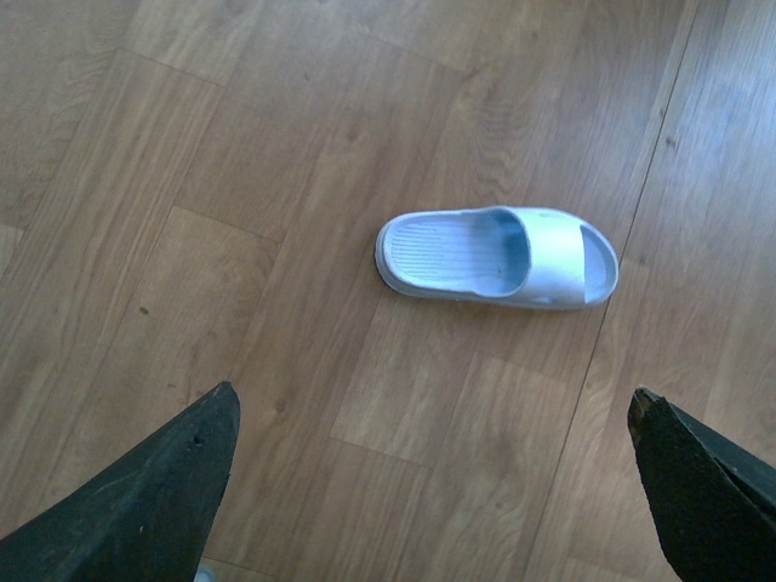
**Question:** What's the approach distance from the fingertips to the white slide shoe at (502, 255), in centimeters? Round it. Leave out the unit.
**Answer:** 36

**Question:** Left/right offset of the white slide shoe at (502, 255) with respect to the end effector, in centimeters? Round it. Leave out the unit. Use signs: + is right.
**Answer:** 11

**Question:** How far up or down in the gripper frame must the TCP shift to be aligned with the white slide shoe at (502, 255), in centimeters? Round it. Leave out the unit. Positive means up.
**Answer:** -13

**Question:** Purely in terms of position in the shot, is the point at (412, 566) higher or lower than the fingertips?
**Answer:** lower

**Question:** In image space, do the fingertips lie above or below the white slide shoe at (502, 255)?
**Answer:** below

